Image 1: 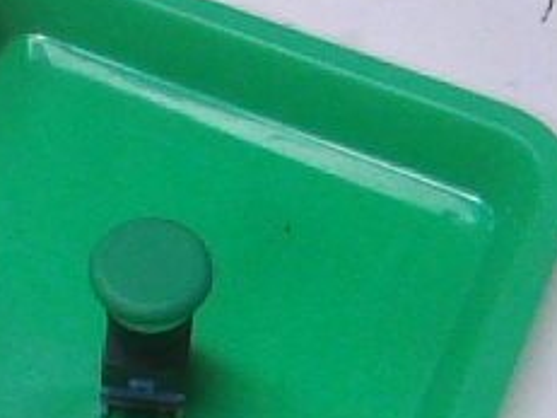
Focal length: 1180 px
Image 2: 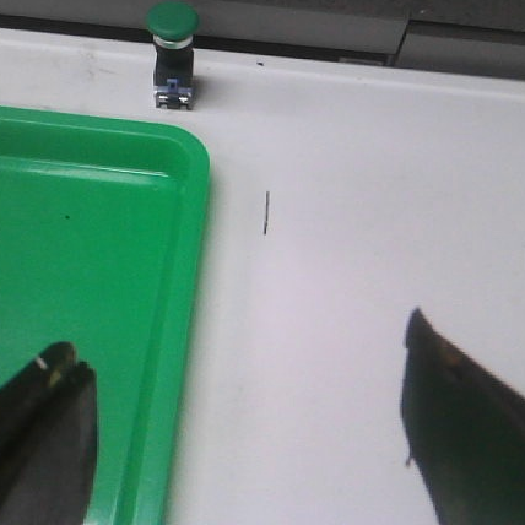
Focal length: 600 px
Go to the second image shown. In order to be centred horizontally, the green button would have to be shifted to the right.
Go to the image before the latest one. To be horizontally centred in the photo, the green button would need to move right.
